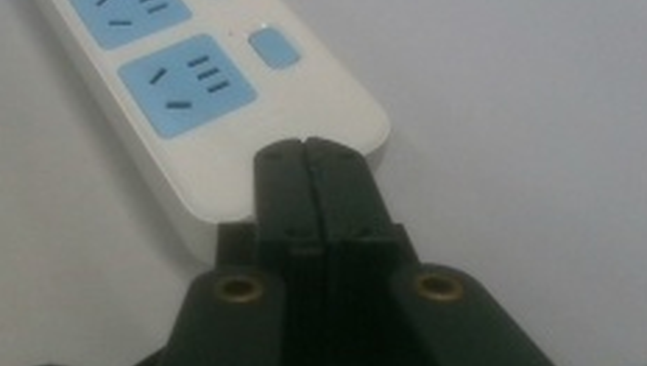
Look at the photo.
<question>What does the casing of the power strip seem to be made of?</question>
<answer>The casing seems to be made of hard plastic.</answer>
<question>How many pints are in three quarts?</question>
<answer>Six pints</answer>
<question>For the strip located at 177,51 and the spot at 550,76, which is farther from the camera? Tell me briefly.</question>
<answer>The spot at 550,76, it's more distant.</answer>
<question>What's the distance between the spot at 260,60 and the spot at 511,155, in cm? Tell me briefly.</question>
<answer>roughly 9.9 cm</answer>
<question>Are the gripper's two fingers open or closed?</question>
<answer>The two fingers are closed together.</answer>
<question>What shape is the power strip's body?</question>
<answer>It is a long rectangle with rounded corners.</answer>
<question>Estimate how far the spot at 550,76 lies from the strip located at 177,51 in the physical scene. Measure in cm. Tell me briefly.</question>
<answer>~15.1 cm</answer>
